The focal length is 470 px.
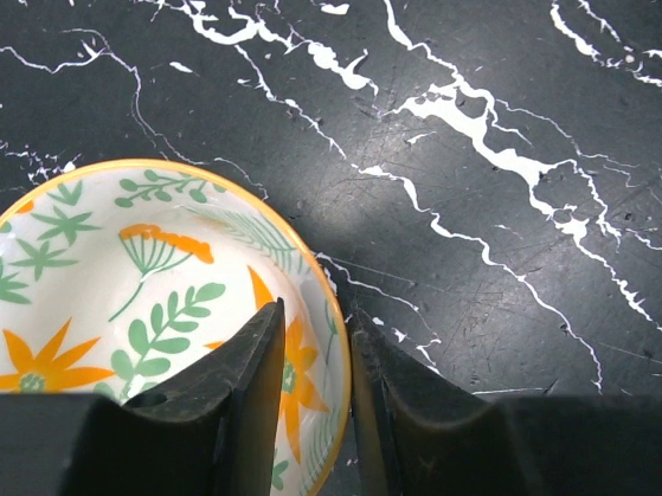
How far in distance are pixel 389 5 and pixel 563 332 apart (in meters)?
0.151

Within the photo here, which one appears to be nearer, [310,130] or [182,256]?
[182,256]

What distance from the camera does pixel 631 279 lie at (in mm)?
187

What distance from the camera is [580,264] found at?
189 mm

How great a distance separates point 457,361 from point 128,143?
0.169 m

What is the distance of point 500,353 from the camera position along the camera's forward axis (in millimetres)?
193

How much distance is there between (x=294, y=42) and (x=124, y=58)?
7.4cm

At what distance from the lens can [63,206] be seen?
13.6 cm

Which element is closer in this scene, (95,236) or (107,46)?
(95,236)

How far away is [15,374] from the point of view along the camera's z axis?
144 mm

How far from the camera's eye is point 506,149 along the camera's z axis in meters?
0.189

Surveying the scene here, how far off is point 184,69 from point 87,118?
4.9 cm

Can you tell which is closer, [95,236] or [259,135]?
[95,236]

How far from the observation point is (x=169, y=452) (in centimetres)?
4.7

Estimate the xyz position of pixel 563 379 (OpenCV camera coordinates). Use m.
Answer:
(0.096, 0.054, 0.191)

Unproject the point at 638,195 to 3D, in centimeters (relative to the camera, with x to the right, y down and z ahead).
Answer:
(12.2, -2.1, 18.6)

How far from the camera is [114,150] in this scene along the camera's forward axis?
20.1cm

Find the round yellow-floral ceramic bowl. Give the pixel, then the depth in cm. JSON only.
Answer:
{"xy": [104, 274], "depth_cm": 16.3}
